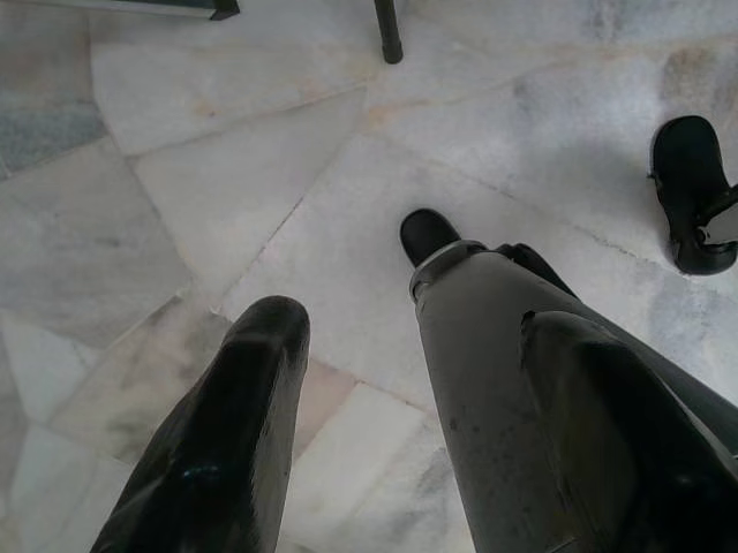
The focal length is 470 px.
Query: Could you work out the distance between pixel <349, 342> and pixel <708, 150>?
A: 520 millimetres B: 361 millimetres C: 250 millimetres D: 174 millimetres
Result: A
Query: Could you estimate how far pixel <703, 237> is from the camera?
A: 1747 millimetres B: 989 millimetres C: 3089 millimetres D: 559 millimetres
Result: D
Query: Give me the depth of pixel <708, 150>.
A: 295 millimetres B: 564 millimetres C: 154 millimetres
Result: B
